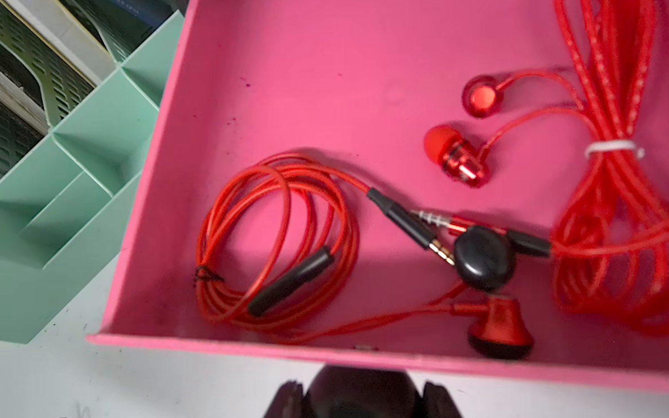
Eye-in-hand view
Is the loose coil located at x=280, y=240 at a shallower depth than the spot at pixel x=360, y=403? no
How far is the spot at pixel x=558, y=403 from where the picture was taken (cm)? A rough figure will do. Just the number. 19
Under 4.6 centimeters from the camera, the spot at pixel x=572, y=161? no
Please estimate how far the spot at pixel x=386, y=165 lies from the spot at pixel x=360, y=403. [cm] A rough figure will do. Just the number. 7
